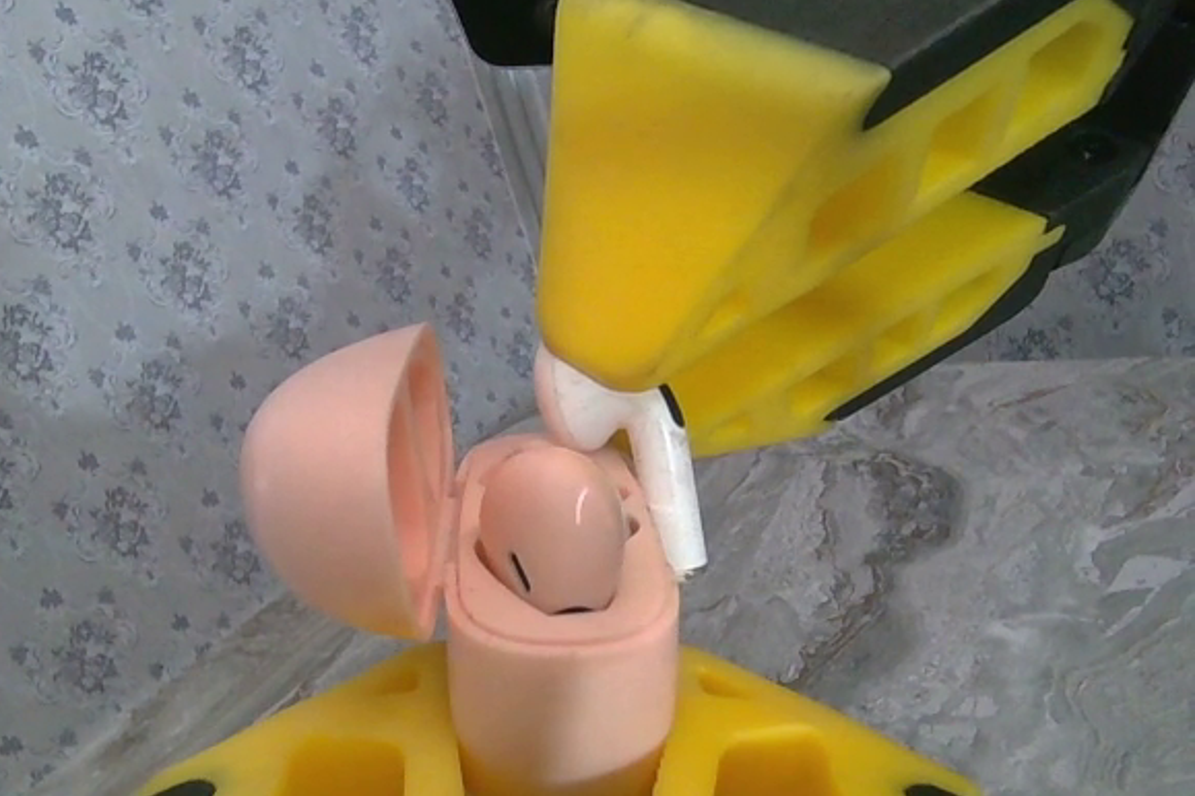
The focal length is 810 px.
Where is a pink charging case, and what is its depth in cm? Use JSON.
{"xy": [556, 667], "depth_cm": 6.1}
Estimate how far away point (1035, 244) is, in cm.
10.7
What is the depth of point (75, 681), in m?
0.506
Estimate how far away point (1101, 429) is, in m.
0.459
